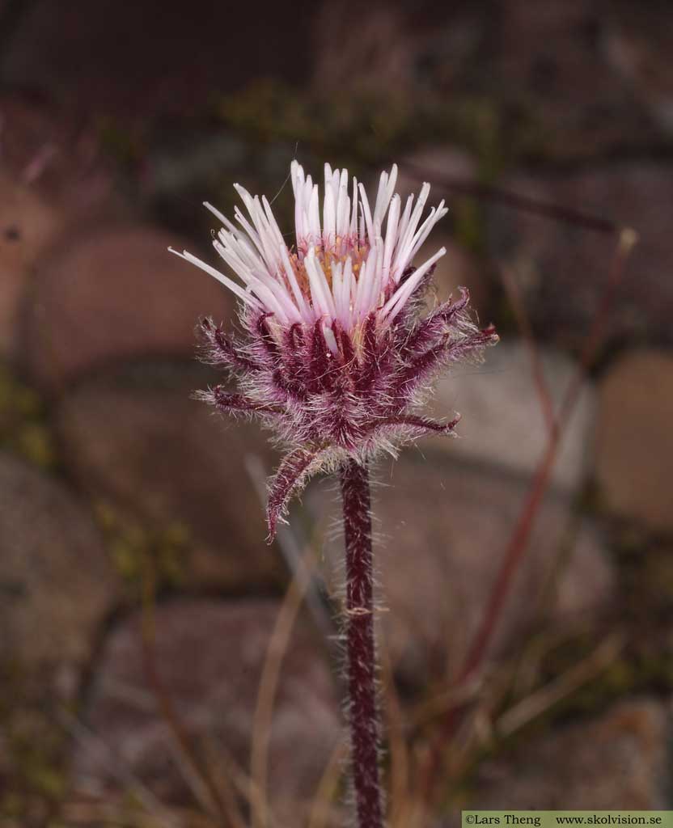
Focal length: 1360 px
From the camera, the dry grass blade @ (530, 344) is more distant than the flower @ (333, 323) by 3.9 cm.
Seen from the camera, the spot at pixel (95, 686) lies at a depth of 15.8 cm.
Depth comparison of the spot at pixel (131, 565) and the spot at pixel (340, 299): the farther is the spot at pixel (131, 565).
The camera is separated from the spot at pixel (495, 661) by 16.3 cm.
